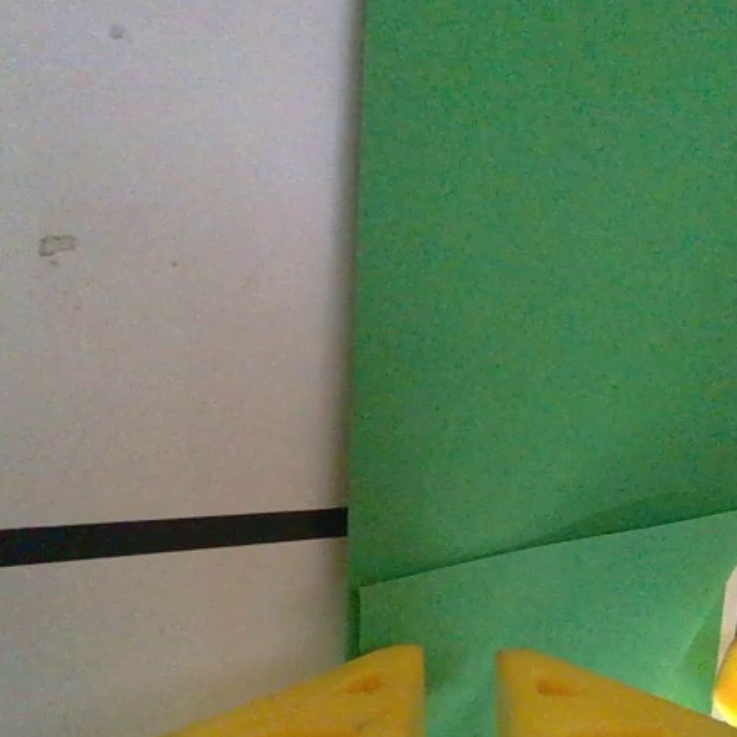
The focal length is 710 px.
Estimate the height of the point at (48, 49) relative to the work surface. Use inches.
0.0
